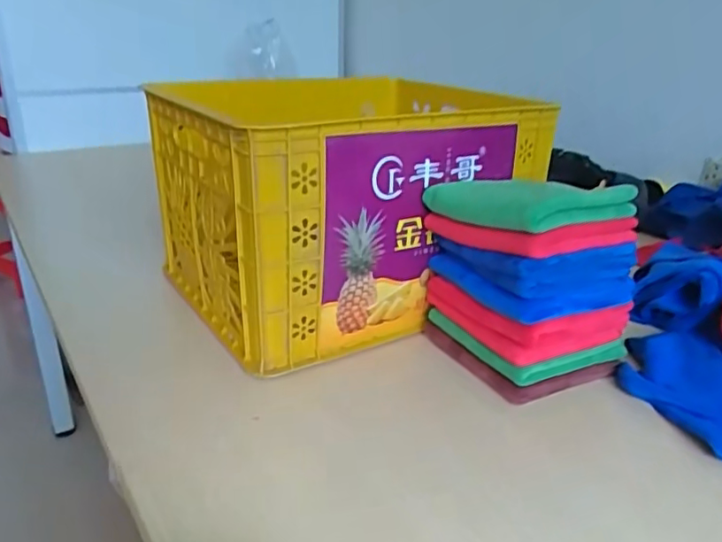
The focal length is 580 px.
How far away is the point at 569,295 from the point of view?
637mm

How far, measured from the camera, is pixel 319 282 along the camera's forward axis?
2.264 feet

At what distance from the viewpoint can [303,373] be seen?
0.710m

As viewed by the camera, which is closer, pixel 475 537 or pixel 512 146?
pixel 475 537

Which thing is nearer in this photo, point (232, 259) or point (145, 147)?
point (232, 259)

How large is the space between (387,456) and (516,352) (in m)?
0.188

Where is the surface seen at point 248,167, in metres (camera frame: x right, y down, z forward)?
(-0.116, -0.106, 0.603)

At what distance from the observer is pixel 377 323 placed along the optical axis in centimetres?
77.1

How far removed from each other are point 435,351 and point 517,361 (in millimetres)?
167

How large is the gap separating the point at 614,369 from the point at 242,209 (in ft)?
1.617

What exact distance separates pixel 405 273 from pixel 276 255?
0.192m

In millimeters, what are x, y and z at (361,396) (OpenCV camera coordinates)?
(1, 152, 708)

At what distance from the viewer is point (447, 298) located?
75.2 centimetres

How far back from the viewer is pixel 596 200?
65.0cm

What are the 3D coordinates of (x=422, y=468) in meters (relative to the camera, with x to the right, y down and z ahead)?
(0.069, 0.223, 0.658)

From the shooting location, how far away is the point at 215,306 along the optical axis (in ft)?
2.637

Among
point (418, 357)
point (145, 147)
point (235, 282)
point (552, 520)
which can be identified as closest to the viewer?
point (552, 520)

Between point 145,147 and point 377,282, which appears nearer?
point 377,282

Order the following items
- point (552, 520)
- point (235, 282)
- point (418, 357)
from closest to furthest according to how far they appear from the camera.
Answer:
point (552, 520), point (235, 282), point (418, 357)

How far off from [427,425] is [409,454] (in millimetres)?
44

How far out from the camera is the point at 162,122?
86.3 centimetres

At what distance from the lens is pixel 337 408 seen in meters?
0.692

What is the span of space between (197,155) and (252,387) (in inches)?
11.87
